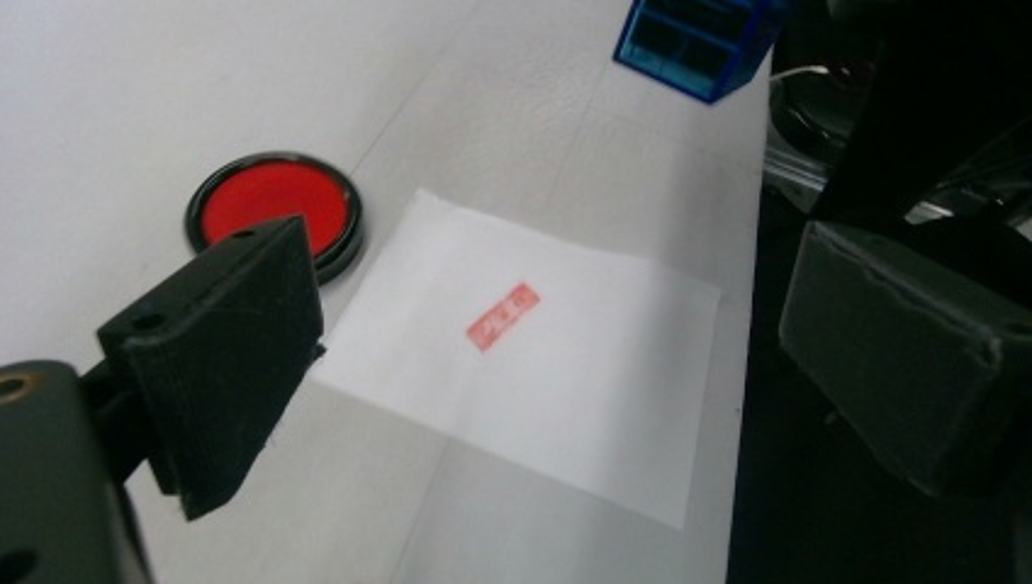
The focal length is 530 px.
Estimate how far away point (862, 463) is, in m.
0.22
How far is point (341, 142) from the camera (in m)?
0.26
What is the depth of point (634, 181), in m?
0.28
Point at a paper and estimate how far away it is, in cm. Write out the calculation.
Location: (524, 339)
Edges: (369, 274), (700, 409)
Size in the image = sqrt((700 - 369)^2 + (409 - 274)^2) = 357 px
True size ≈ 14.9 cm
Depth = focal length * true size / size in the image = 530 * 14.9 / 357 = 22.1 cm
